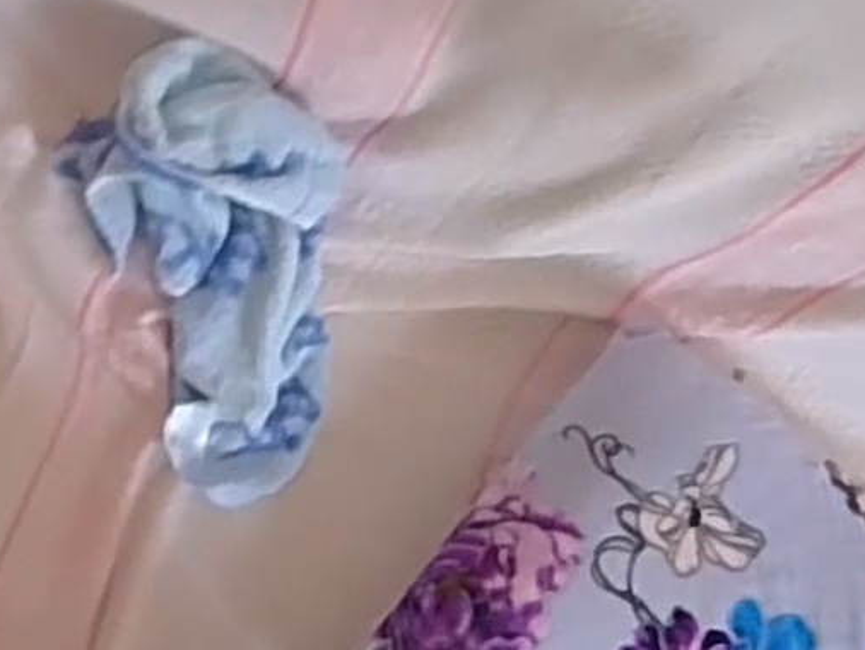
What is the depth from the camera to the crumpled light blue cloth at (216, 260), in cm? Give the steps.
Opposite edges: (137, 57), (298, 471)
Physical span across the view ≈ 29.5 cm
Apparent span = sqrt((298 - 137)^2 + (471 - 57)^2) = 444 px
Focal length ≈ 1260 px
Distance from the camera = focal length * physical span / apparent span = 1260 * 29.5 / 444 = 83.7 cm
